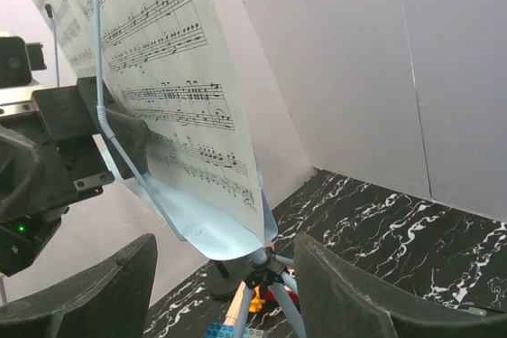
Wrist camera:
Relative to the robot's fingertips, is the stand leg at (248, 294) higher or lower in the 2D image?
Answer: In the 2D image, the stand leg at (248, 294) appears lower than the robot's fingertips.
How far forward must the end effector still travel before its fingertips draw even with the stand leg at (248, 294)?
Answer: 12.6 centimeters forward.
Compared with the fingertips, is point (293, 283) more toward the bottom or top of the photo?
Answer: Point (293, 283) is nearer the bottom of the photo than the fingertips.
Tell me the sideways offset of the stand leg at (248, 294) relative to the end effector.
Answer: About 2.9 centimeters to the right.
